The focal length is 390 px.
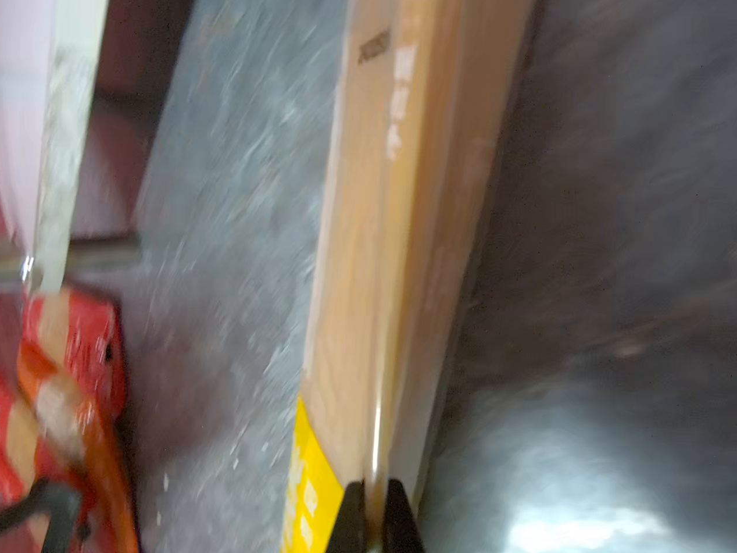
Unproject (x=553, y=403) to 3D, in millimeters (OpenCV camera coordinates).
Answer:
(50, 32, 106)

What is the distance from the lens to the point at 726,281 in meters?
0.080

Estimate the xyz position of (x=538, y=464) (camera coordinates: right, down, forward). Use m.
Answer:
(0.048, 0.050, 0.110)

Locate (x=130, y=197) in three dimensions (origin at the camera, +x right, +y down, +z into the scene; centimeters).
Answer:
(-17.6, -5.4, 29.1)

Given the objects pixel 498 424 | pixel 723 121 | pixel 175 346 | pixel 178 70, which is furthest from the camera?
pixel 175 346

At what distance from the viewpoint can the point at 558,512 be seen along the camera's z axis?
0.353ft

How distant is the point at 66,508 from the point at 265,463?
0.091 m

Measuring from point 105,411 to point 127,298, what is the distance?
0.312 feet

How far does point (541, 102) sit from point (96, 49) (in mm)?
169

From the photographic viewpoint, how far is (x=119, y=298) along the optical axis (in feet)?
1.084

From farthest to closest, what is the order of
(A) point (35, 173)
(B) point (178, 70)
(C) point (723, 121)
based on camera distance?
(B) point (178, 70), (A) point (35, 173), (C) point (723, 121)

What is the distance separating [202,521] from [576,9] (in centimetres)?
32.4

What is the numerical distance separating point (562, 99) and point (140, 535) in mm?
463

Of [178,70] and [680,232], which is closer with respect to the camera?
[680,232]

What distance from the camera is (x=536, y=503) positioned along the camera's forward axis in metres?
0.112

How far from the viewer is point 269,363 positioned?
0.194 m

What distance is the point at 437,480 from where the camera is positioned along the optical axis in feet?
0.439

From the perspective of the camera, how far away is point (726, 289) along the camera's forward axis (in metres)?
0.081

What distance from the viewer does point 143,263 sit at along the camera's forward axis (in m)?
0.288

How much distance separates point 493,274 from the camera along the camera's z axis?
114 millimetres

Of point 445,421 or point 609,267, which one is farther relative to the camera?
point 445,421

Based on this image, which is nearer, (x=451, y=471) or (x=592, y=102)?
(x=592, y=102)

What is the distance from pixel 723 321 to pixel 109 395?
0.391m
